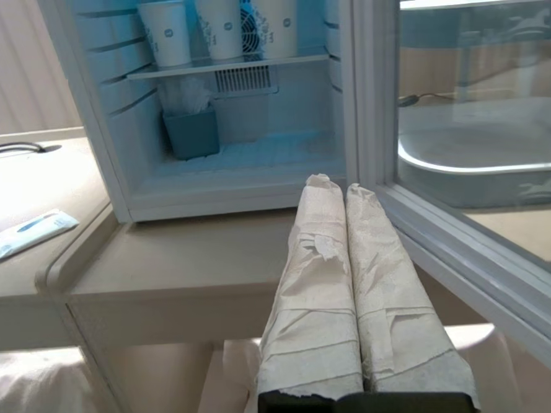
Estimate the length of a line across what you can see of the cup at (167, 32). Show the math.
Real size: about 6.0 cm
Edge pixels: (146, 35), (187, 30)
Size in pixels = sqrt((187 - 146)^2 + (35 - 30)^2) = 41 px
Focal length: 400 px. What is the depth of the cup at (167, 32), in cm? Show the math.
Depth = focal length * real size / size in pixels = 400 * 6.0 / 41 = 58.5 cm
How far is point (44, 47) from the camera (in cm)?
98.3
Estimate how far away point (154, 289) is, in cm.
48.3
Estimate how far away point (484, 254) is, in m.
0.36
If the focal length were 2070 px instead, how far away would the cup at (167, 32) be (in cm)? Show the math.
Depth = focal length * real size / size in pixels = 2070 * 6.0 / 41 = 302.9 cm
